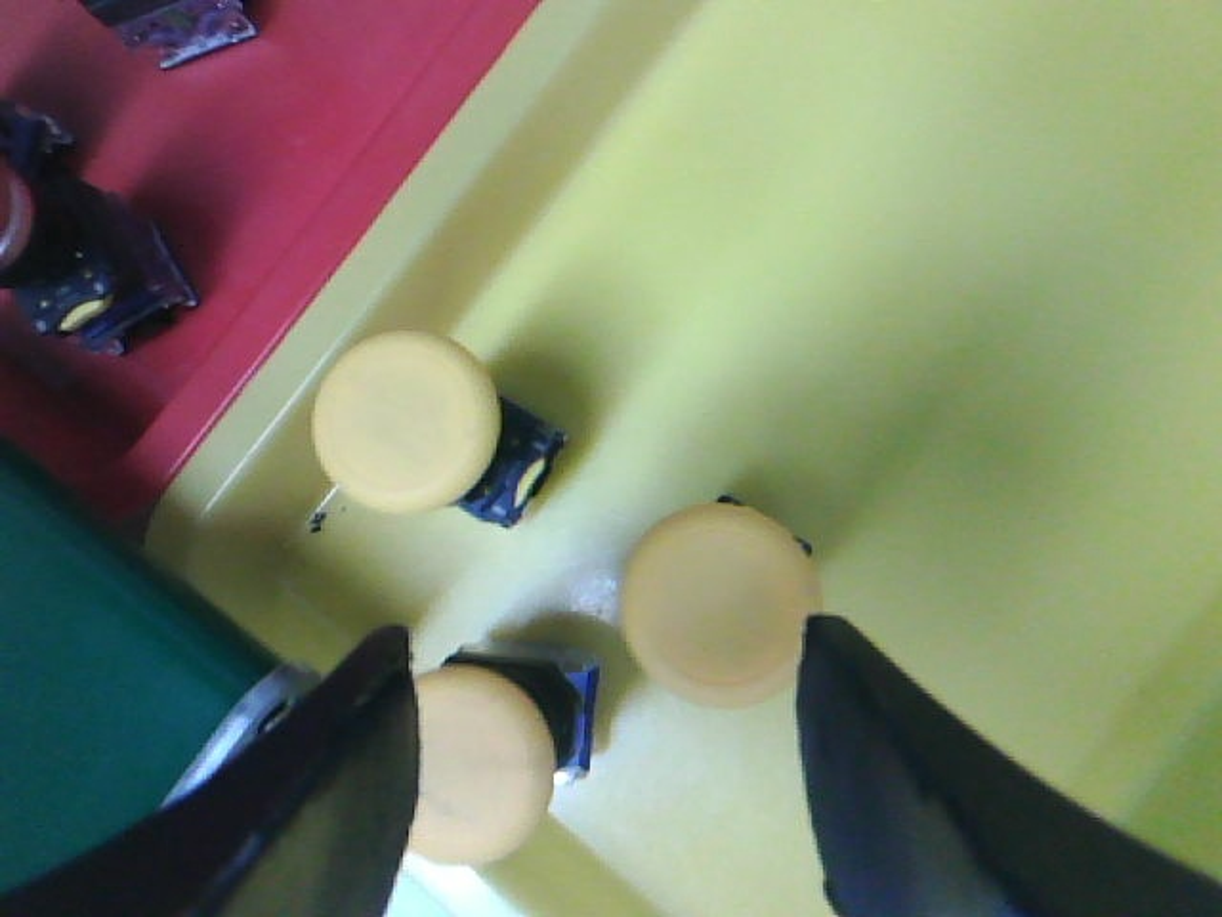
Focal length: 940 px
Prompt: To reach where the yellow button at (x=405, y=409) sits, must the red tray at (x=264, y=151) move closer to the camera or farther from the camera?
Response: closer

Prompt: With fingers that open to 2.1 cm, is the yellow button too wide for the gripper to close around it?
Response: yes

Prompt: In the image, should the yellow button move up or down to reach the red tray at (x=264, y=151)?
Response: up

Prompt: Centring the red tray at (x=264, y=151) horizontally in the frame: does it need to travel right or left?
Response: right

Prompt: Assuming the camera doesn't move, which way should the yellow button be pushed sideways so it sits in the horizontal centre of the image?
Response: right

